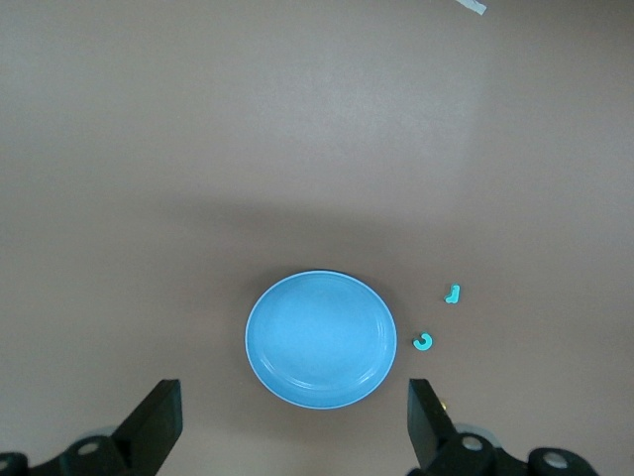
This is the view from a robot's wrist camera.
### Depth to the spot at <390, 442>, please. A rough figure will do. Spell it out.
five hundred fifty-nine millimetres

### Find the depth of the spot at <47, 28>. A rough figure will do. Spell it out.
four hundred forty-seven millimetres

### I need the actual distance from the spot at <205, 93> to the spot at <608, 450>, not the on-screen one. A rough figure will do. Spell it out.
seven hundred thirty-six millimetres

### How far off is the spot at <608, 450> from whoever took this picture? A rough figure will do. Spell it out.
five hundred fifty millimetres

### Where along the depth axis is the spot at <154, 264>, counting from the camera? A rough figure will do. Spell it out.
five hundred eight millimetres

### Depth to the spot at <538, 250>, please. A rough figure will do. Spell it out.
four hundred eighty-nine millimetres

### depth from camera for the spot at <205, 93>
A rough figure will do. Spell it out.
four hundred fifty-nine millimetres

